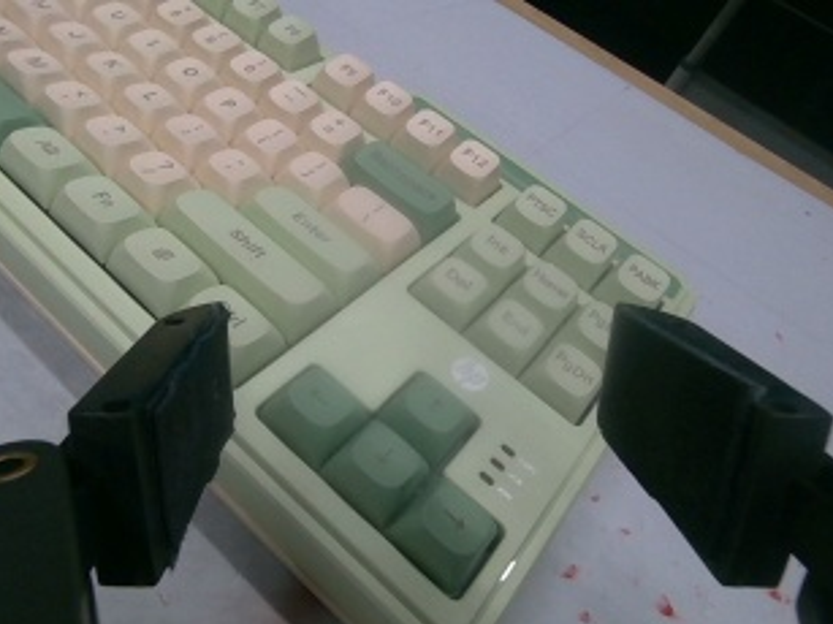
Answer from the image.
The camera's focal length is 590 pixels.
Operator: Please identify which of the Shift key at pixel (x=253, y=264) and the keyboard is nearest the camera.
Robot: The Shift key.
Operator: Estimate the real-world distance between the keyboard at pixel (x=177, y=158) and the Shift key at pixel (x=253, y=264). Measure in cm.
Robot: 4.8 cm.
Operator: What's the span of the Shift key at pixel (x=253, y=264) along its longest direction (cm)?
Robot: 5.0 cm.
Operator: Any idea how wide the Shift key at pixel (x=253, y=264) is (cm)?
Robot: 1.6 cm.
